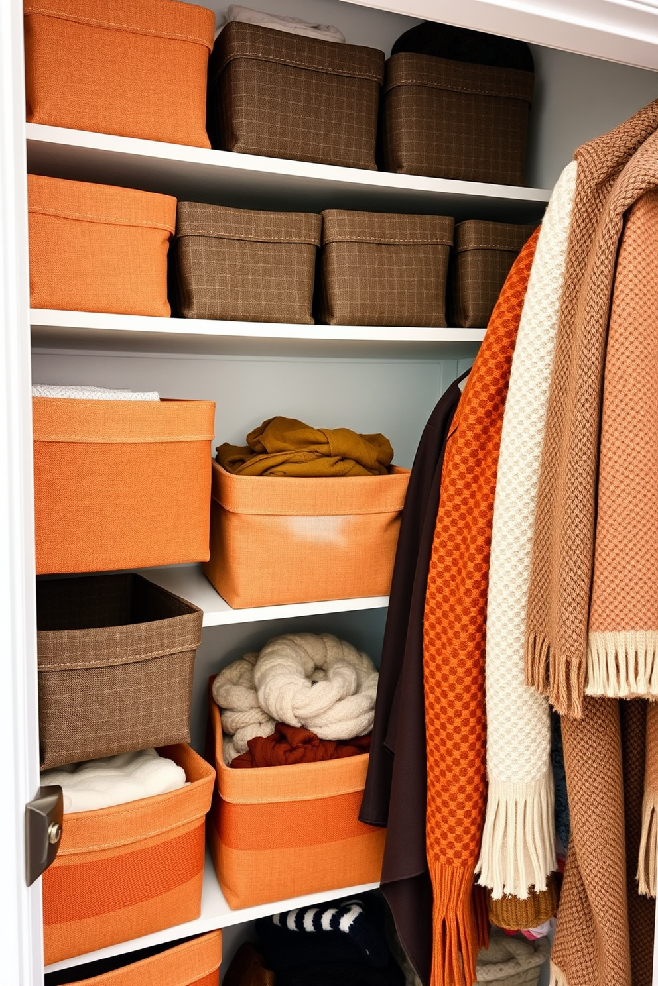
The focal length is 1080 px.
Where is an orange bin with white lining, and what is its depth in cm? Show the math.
Pixel: (289, 827)
Endpoints: (210, 812), (382, 847)
Size in the image = sqrt((382 - 210)^2 + (847 - 812)^2) = 176 px
Real size: about 28.1 cm
Depth = focal length * real size / size in the image = 1080 * 28.1 / 176 = 172.4 cm
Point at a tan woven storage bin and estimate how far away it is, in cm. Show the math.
Pixel: (302, 537)
Endpoints: (211, 547), (398, 527)
Size in the image = sqrt((398 - 211)^2 + (547 - 527)^2) = 188 px
Real size: about 30.2 cm
Depth = focal length * real size / size in the image = 1080 * 30.2 / 188 = 173.5 cm
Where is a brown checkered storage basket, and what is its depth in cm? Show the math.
Pixel: (111, 666)
Endpoints: (94, 759), (127, 573)
Size in the image = sqrt((127 - 94)^2 + (759 - 573)^2) = 189 px
Real size: about 27.4 cm
Depth = focal length * real size / size in the image = 1080 * 27.4 / 189 = 156.6 cm
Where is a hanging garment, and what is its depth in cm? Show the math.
Pixel: (506, 595)
Endpoints: (506, 926), (565, 169)
Size in the image = sqrt((565 - 506)^2 + (926 - 169)^2) = 759 px
Real size: about 102.8 cm
Depth = focal length * real size / size in the image = 1080 * 102.8 / 759 = 146.3 cm
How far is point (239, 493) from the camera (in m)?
1.69
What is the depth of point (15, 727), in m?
1.11
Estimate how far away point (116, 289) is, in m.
1.58
